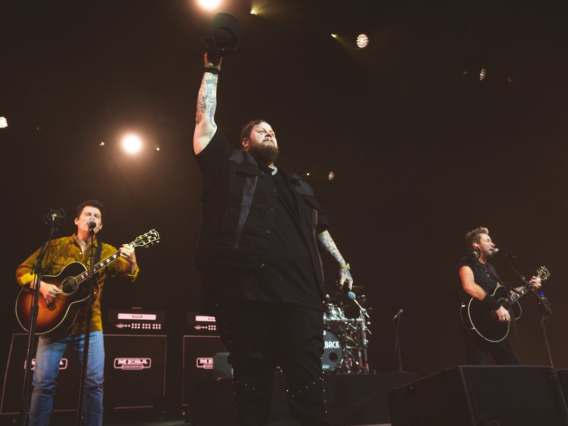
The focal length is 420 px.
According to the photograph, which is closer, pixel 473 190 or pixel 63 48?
pixel 63 48

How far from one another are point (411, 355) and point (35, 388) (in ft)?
20.6

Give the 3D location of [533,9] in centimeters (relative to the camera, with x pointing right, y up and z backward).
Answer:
(289, 236, -495)

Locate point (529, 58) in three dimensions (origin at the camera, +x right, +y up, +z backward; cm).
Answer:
(318, 201, -554)

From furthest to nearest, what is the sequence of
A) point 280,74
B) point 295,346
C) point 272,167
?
point 280,74 > point 272,167 > point 295,346

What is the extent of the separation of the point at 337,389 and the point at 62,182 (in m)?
5.41

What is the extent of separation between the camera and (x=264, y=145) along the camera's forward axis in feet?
7.67

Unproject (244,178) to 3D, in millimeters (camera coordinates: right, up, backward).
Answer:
(-199, 171, -2085)

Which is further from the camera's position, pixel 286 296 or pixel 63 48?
pixel 63 48

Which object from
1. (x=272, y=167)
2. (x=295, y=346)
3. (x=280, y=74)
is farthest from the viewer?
(x=280, y=74)

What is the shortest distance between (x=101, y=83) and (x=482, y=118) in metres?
5.77

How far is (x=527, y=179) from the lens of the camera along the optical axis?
669cm

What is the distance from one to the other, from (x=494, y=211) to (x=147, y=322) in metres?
5.96

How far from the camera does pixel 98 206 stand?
3935 millimetres

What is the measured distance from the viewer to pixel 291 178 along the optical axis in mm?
2340

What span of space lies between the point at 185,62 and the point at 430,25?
10.9 ft

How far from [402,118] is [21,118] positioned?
19.5ft

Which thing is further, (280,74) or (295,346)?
(280,74)

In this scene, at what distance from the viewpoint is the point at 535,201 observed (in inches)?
261

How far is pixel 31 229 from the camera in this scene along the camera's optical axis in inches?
262

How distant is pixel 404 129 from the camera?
7128mm

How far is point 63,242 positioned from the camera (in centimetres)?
376

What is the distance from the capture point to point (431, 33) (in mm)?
5479
